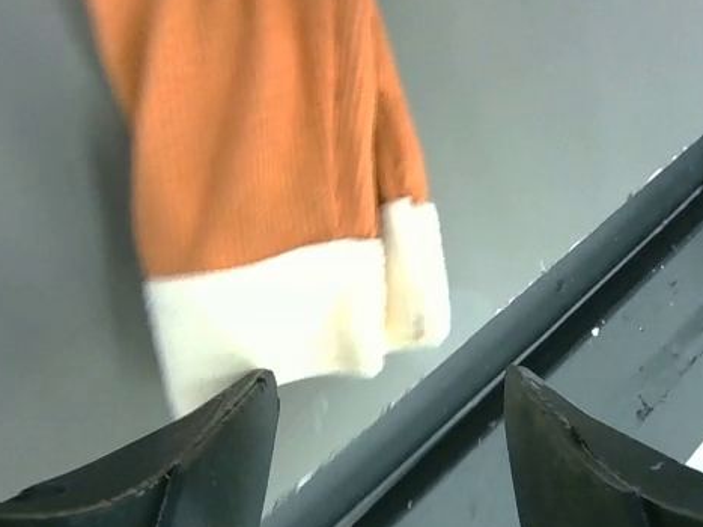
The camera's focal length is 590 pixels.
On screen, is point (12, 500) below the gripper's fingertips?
yes
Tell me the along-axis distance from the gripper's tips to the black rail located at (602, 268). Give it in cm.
10.9 cm
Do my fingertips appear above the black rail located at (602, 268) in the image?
no
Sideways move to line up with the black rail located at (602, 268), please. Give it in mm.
right: 100 mm
